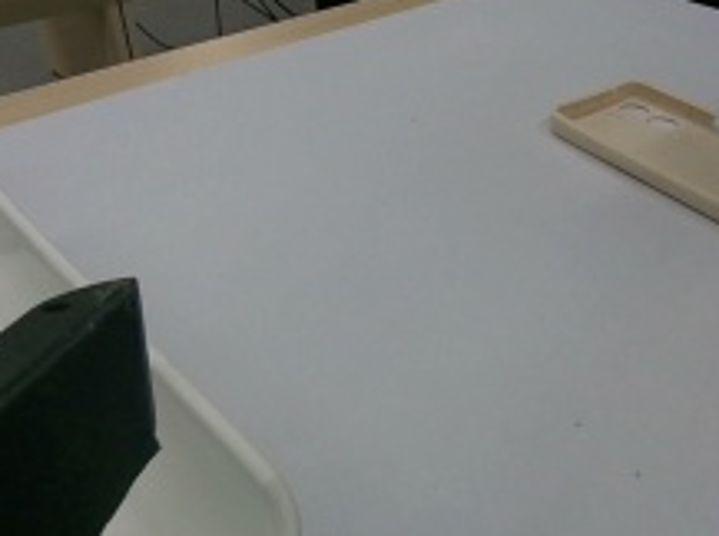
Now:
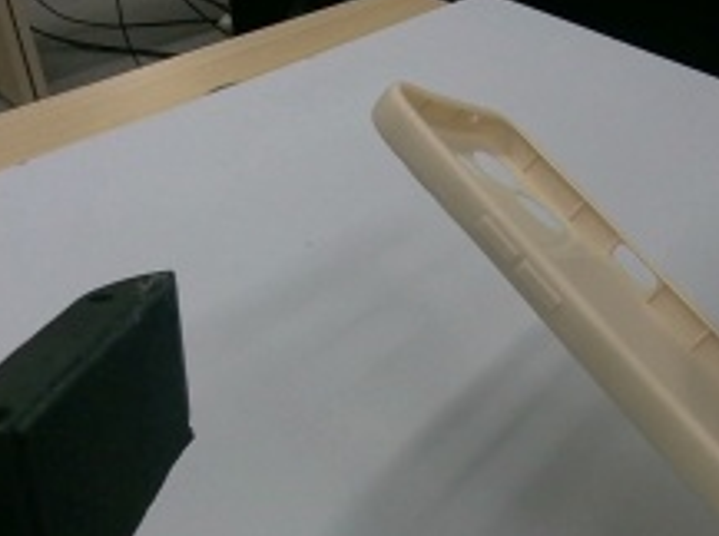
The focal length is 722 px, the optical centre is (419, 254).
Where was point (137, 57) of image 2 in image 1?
hidden
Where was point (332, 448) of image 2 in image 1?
[441, 237]
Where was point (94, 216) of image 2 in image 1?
[246, 106]
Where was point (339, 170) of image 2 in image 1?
[437, 81]
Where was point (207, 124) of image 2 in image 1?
[327, 52]
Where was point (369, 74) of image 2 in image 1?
[459, 22]
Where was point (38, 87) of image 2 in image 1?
hidden
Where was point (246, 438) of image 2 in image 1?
[375, 229]
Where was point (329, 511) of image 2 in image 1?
[441, 269]
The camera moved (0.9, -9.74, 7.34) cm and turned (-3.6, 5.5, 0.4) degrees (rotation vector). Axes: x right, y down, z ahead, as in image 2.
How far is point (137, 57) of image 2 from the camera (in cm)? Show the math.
Same point in image 1: hidden, so can't triangulate
Estimated depth: about 179.4 cm
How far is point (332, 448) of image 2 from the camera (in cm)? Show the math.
Same point in image 1: (441, 237)
Lens distortion: small
With the camera's turn undone = (441, 237) rotated by (3.6, -5.5, -0.4) degrees = (371, 191)
Shift in y = 191 - 448 = -257 px
Pixels from centre = 191 - 254 = -63 px
Depth = (focal length * move down - pixels from centre * move ahead) / shift = (722 * (-9.74) - (-63) * 7.34) / (-257) = (-7032.28 - (-462.42)) / (-257) = -6569.86 / (-257) = 25.6 cm
